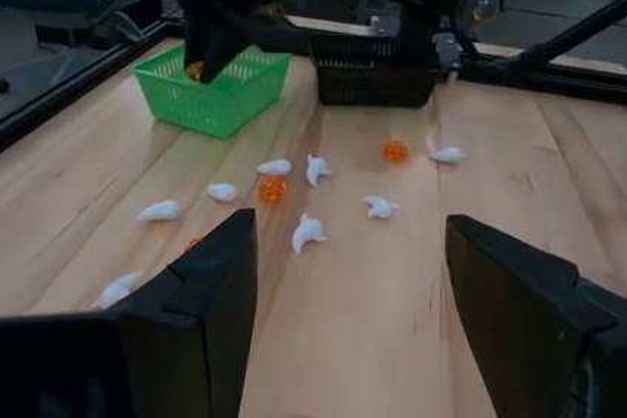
- If the green bin at (211, 109) gets towed away from the middle of the image, which side goes first, left or right?
- left
- If the camera were rotated 180 degrees about its viewing axis, would the orange pumpkin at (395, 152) appear to the left of the gripper?
- yes
